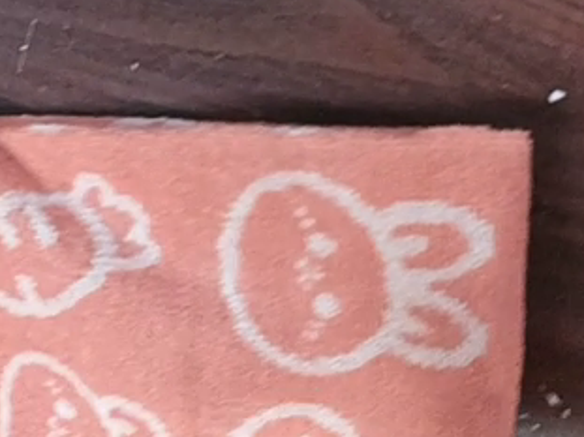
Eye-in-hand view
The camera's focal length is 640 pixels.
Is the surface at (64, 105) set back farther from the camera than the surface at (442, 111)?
Yes.
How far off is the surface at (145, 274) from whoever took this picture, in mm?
The range from the camera to the surface at (145, 274) is 160 mm.
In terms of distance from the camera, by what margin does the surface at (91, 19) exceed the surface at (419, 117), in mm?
Seen from the camera, the surface at (91, 19) lies further off than the surface at (419, 117) by about 30 mm.
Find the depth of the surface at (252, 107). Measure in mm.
The surface at (252, 107) has a depth from the camera of 168 mm.
